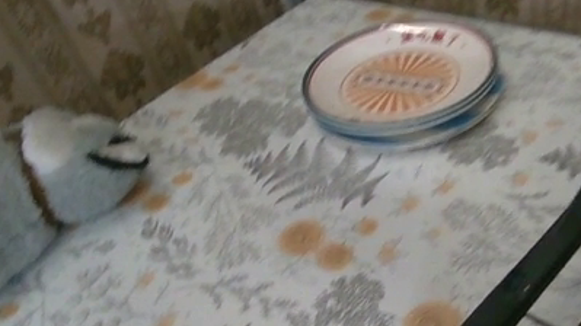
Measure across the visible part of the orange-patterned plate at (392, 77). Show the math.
Real size: about 20.0 cm
Edge pixels: (302, 82), (497, 70)
Apparent size = sqrt((497 - 302)^2 + (82 - 70)^2) = 195 px
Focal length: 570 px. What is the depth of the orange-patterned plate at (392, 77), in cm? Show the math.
Depth = focal length * real size / apparent size = 570 * 20.0 / 195 = 58.5 cm
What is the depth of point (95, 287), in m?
0.503
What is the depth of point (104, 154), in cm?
53.0
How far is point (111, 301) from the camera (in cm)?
48.6
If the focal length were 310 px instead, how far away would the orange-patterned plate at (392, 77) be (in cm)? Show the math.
Depth = focal length * real size / apparent size = 310 * 20.0 / 195 = 31.8 cm
